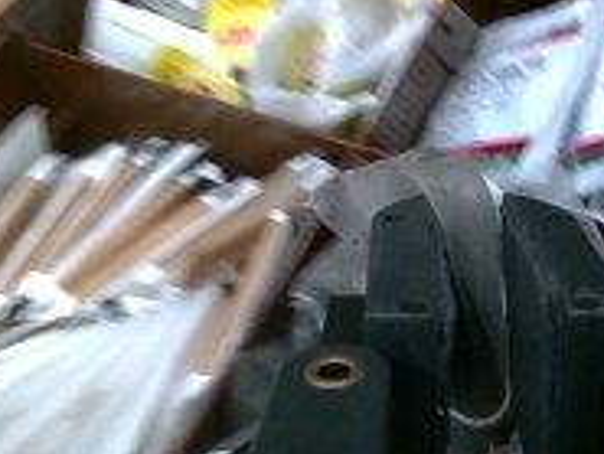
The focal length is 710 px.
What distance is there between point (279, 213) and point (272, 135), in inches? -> 1.2
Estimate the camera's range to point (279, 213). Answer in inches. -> 7.4
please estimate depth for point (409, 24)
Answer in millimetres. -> 221
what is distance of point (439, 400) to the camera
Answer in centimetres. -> 7.6
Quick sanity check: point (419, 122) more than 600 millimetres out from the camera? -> No.
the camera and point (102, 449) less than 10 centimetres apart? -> No.
